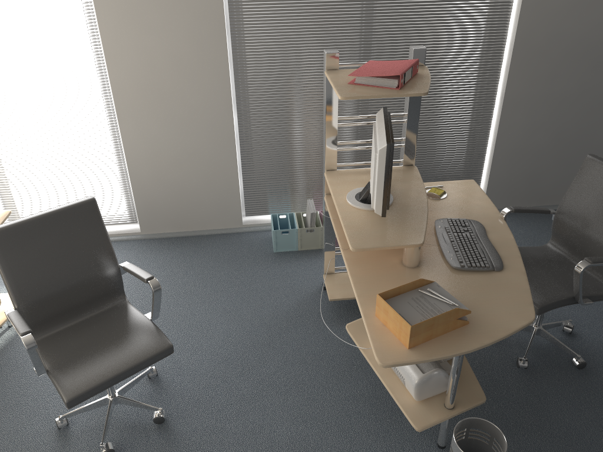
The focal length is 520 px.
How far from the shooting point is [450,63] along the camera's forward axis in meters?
3.77

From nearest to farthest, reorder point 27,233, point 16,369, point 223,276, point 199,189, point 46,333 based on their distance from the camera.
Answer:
point 27,233 < point 46,333 < point 16,369 < point 223,276 < point 199,189

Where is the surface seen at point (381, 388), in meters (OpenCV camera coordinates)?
(0.43, 0.87, 2.80)

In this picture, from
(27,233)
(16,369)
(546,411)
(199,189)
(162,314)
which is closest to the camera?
(27,233)

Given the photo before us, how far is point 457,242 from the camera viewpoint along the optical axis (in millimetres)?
2622

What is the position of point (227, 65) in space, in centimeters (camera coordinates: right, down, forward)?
(-50, -109, 353)

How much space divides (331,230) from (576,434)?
66.5 inches

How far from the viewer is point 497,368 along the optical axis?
2903mm

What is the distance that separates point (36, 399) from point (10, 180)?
1.82 metres

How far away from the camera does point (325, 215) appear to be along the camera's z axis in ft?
10.6

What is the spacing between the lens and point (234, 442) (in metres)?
2.52

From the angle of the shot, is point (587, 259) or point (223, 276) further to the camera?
point (223, 276)

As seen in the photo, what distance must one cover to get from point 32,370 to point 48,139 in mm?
1664

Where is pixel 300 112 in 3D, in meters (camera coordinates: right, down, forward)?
(-0.01, -0.83, 3.83)

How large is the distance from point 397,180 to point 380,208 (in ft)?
1.66

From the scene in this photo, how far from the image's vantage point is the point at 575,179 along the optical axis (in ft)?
9.41

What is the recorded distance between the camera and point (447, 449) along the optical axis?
2.47 meters

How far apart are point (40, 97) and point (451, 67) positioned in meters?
2.94

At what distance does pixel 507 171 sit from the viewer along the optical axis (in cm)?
421

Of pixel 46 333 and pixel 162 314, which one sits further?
pixel 162 314

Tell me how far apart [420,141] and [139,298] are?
7.80 feet

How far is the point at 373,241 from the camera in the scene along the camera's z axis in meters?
2.40

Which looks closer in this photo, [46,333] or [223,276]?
[46,333]
